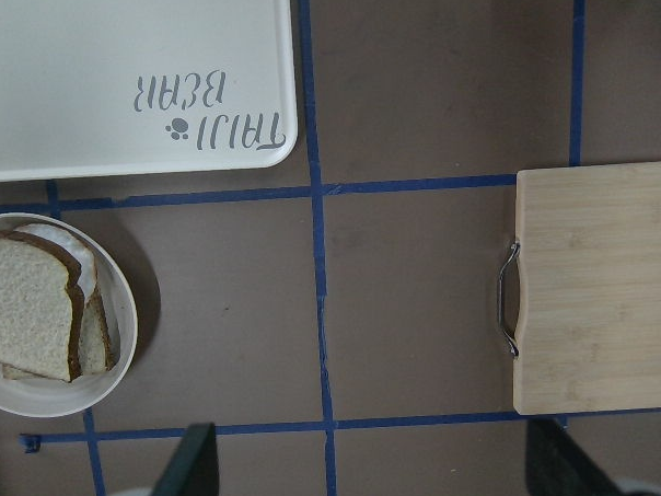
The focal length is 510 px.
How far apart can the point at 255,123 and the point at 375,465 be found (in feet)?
1.186

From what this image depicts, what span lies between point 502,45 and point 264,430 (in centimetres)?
42.9

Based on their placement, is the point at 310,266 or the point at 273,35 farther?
the point at 310,266

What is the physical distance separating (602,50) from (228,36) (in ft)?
1.068

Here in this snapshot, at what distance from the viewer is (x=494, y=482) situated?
20.65 inches

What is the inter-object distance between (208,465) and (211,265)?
0.355 m

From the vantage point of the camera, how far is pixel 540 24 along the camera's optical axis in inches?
17.03

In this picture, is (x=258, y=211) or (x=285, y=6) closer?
(x=285, y=6)

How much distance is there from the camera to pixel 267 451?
0.520m

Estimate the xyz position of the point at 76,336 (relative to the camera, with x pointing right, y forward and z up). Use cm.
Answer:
(-23.0, 45.9, -8.0)

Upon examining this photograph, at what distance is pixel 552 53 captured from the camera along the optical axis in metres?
0.437

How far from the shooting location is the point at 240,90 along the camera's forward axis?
445mm

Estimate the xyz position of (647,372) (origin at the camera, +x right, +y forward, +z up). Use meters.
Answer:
(0.305, 0.483, -0.120)

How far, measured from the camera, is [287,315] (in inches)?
19.29

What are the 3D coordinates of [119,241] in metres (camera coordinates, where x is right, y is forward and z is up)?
(-0.198, 0.478, 0.006)

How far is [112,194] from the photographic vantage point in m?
0.468

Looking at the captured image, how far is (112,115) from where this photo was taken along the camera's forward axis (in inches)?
17.76

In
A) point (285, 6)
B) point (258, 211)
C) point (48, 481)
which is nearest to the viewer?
point (285, 6)

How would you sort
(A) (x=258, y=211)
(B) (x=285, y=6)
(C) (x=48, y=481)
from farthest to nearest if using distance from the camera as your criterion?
(C) (x=48, y=481)
(A) (x=258, y=211)
(B) (x=285, y=6)

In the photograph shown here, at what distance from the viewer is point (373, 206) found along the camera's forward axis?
0.467m

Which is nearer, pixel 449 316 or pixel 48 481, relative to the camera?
pixel 449 316

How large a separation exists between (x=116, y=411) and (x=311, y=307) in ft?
0.745

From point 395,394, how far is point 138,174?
32.4 cm
